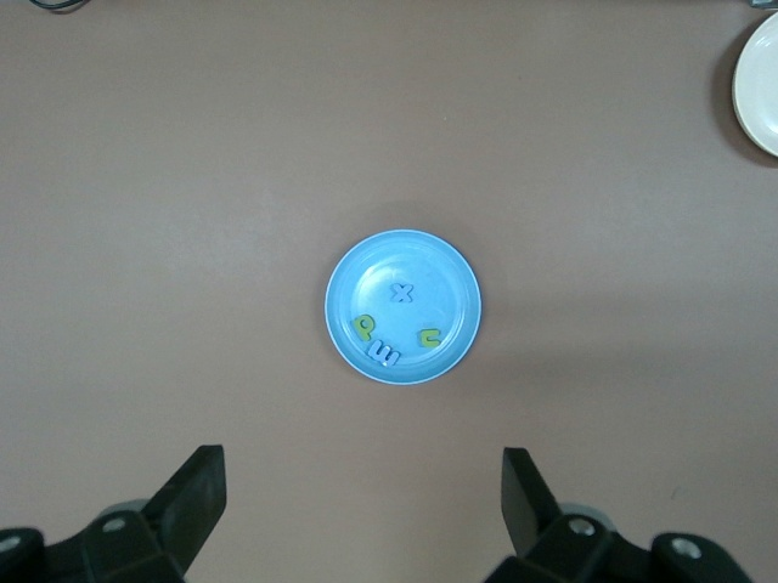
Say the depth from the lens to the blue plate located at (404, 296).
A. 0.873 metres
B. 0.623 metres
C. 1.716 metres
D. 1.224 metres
B. 0.623 metres
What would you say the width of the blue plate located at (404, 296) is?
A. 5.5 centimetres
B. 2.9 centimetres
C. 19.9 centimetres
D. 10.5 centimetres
C. 19.9 centimetres
